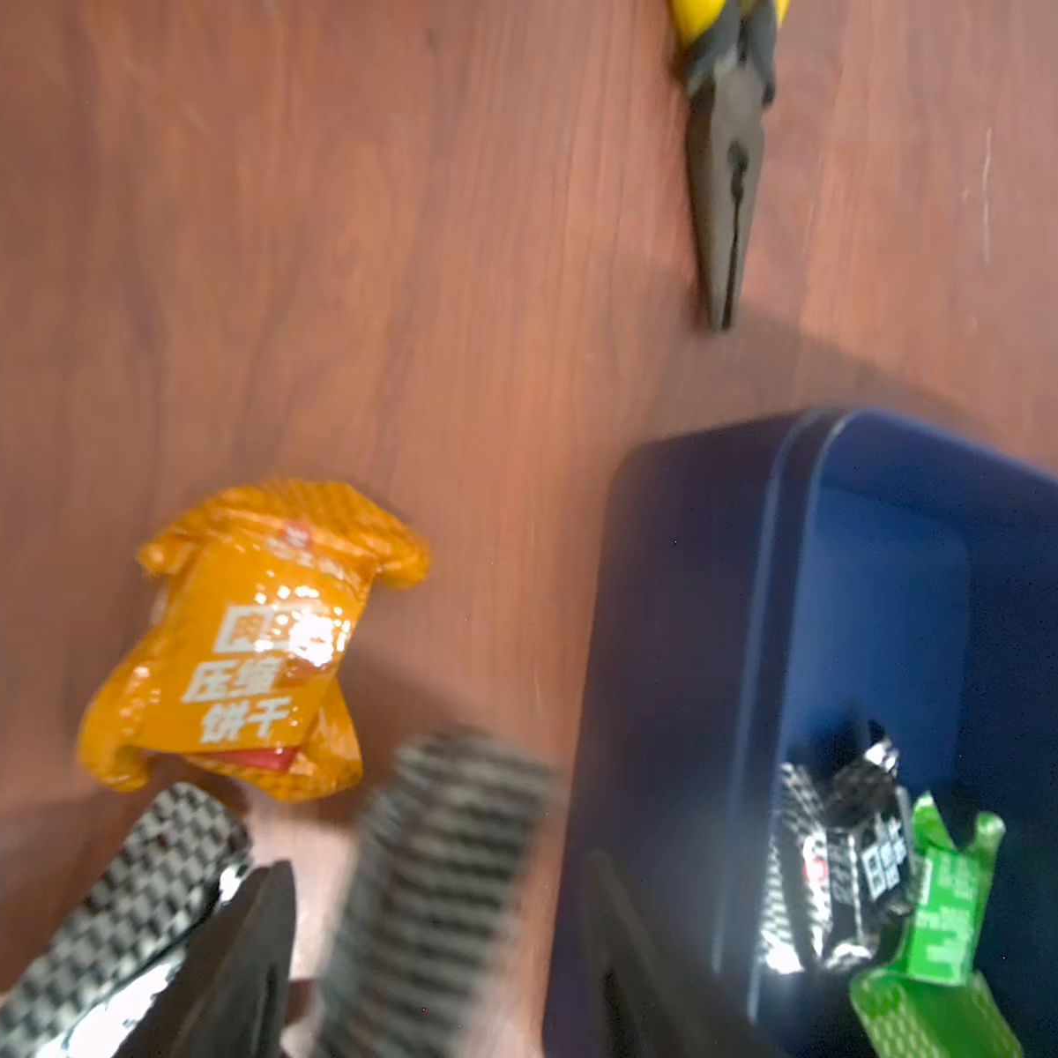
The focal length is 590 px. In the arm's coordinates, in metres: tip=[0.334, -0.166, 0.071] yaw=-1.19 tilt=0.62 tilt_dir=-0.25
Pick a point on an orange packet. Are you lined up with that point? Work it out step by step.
Orange packet: at (243, 641)
Going straight down, the gripper lands at: (379, 788)
Error right in the image ≈ -0.031 m
Error up in the image ≈ 0.034 m
Image right, in the arm's axes = (cos(yaw), sin(yaw)) = (cos(-1.19), sin(-1.19)) = (0.372, -0.928)
Image up, in the arm's axes = (-sin(yaw), cos(yaw)) = (0.928, 0.372)
Move = error right × image right + error up × image up = -0.031 × (0.372, -0.928) + 0.034 × (0.928, 0.372) = (0.020, 0.041) m
Goal = tip + move = (0.334, -0.166) + (0.020, 0.041) = (0.354, -0.125) m
Distance to move = √(0.020² + 0.041²) = 0.046 m
Lined up (within 0.02 m)? 0.046 ≥ 0.02, so no
